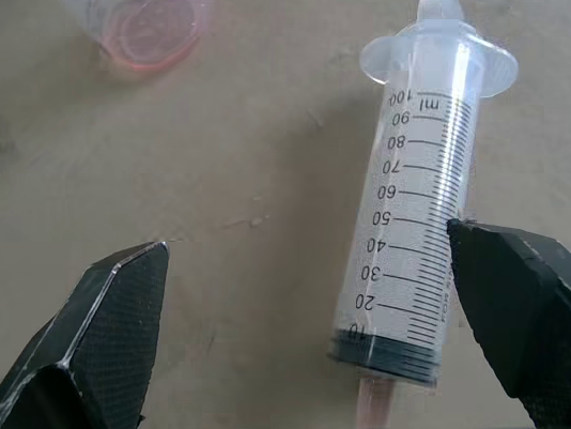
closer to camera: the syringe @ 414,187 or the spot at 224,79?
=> The syringe @ 414,187 is closer.
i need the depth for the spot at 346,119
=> Estimated at 6.7 in.
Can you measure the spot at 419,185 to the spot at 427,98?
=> It comes to 1.3 in.
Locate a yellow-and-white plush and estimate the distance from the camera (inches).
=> I don't see a yellow-and-white plush.
